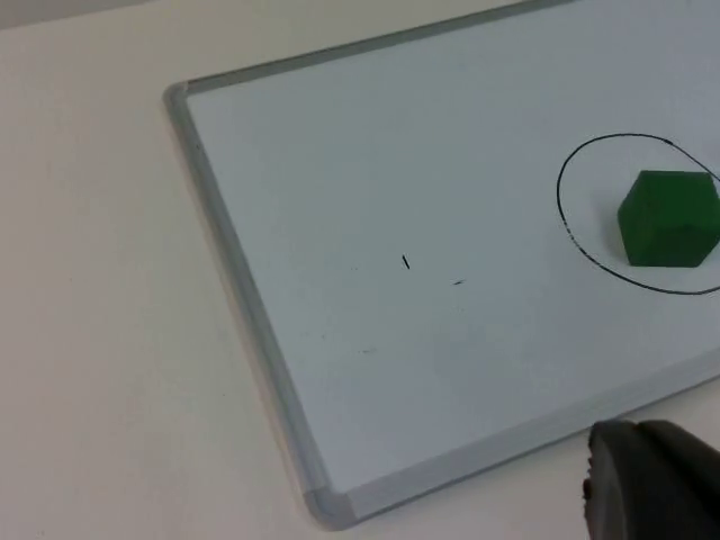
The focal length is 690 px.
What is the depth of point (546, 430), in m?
0.42
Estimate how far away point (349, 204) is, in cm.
51.7
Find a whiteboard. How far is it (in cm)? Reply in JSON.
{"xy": [441, 336], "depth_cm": 45.7}
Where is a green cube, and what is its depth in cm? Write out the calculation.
Location: (668, 216)
Opposite edges: (668, 171), (668, 266)
Span in the image = 266 - 171 = 95 px
Real span ≈ 6.6 cm
Distance = focal length × real span / span in the image = 690 × 6.6 / 95 = 47.9 cm
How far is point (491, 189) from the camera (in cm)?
53.0
